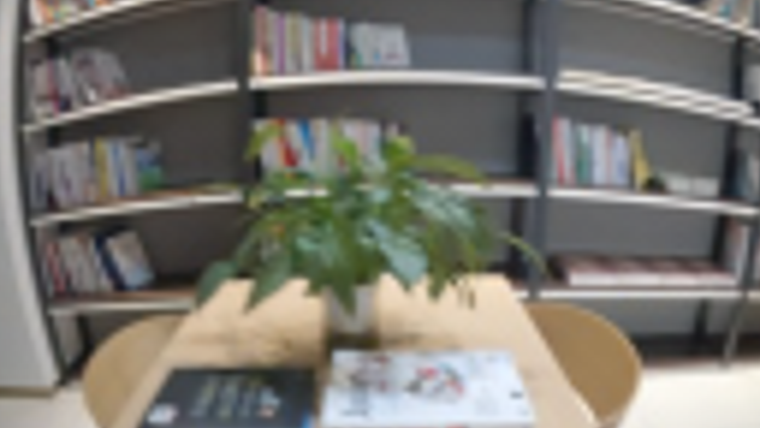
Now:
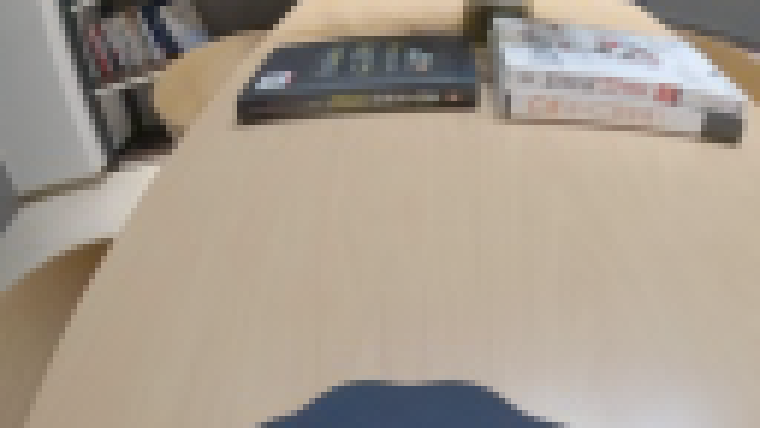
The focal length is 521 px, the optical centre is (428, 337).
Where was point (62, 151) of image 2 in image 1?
[19, 359]
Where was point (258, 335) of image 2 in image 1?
out of view
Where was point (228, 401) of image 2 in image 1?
out of view
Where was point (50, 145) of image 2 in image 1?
[9, 350]
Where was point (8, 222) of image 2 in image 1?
out of view
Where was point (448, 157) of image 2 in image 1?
out of view
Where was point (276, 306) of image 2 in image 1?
out of view
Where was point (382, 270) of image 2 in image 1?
out of view
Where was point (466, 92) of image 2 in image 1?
out of view
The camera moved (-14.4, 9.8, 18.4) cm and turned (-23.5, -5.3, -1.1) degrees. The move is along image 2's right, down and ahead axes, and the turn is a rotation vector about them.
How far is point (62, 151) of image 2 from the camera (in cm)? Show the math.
Match in image 1: (19, 359)
Lens distortion: too large to triangulate
Depth ≈ 179.6 cm
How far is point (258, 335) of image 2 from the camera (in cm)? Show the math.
Match in image 1: out of view, so can't triangulate
Depth ≈ 29.9 cm
